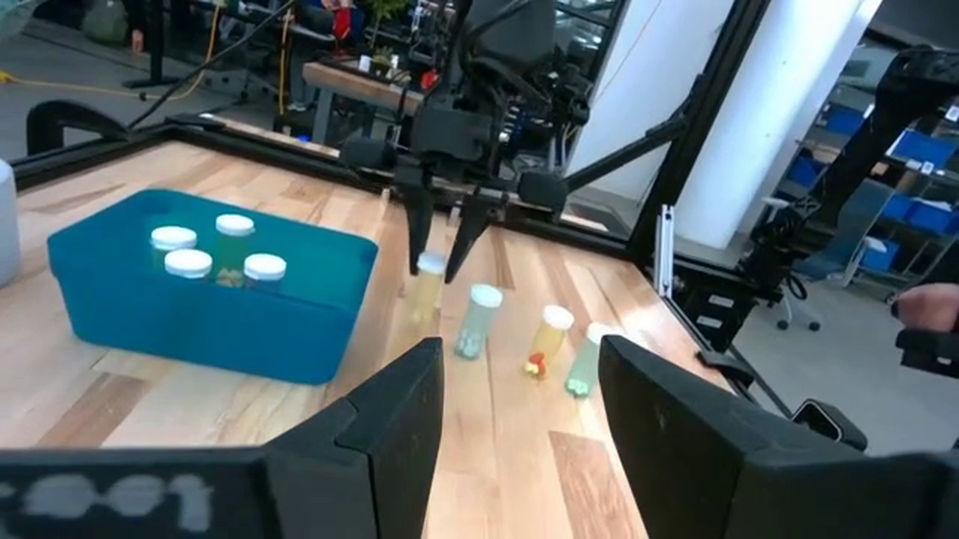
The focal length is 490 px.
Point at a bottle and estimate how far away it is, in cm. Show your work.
Pixel: (484, 294)
Edges: (469, 359), (489, 285)
Size in the image = √((489 − 469)² + (359 − 285)²) = 77 px
Actual size ≈ 6.7 cm
Distance = focal length × actual size ÷ size in the image = 490 × 6.7 ÷ 77 = 42.6 cm
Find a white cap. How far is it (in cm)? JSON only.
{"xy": [264, 267], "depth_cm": 33.5}
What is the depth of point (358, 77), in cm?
211.1
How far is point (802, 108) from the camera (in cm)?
408.4
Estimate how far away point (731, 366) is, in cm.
53.7
